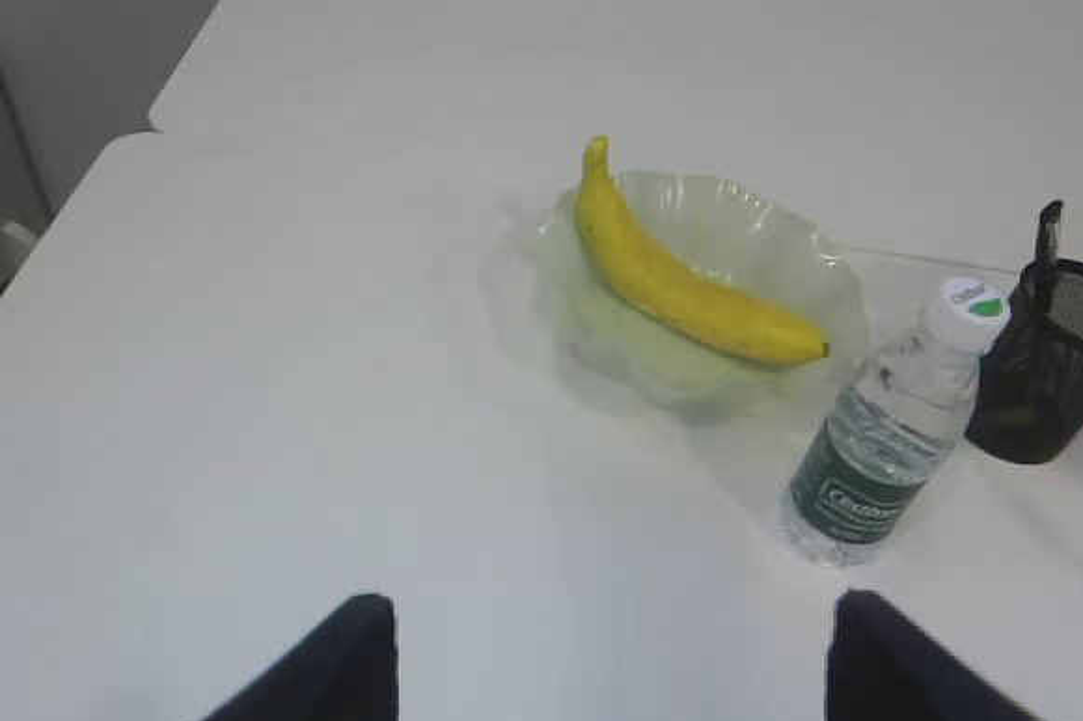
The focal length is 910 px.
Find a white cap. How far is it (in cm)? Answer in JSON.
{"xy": [966, 315], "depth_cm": 38.5}
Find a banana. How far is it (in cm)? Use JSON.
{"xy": [731, 321], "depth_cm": 58.3}
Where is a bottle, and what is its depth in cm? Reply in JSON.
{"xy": [897, 420], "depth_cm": 42.6}
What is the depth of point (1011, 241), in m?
0.76
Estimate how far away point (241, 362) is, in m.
0.54
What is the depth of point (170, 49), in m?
1.44
